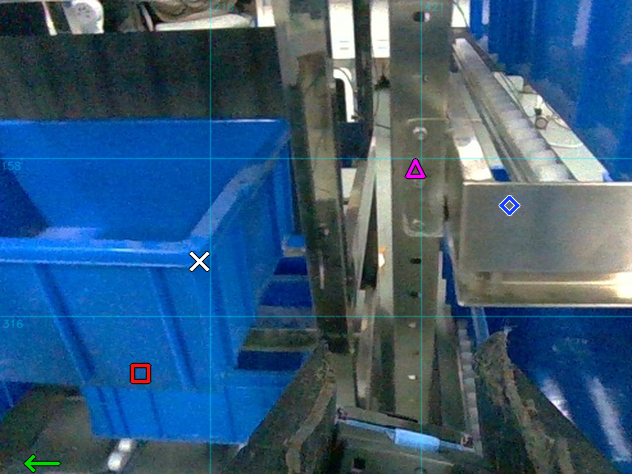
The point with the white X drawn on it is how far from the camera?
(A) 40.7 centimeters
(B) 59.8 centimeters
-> (A)
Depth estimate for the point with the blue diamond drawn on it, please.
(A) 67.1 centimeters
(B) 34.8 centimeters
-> (B)
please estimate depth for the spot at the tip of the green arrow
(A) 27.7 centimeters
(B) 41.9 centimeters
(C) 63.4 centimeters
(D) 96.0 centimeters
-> (D)
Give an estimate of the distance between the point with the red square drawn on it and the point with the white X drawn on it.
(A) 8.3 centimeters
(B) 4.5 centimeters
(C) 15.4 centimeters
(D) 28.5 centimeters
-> (C)
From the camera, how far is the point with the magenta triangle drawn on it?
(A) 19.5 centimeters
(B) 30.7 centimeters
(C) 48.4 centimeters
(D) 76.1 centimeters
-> (C)
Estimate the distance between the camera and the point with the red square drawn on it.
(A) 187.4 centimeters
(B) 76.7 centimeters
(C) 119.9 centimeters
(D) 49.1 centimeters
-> (D)
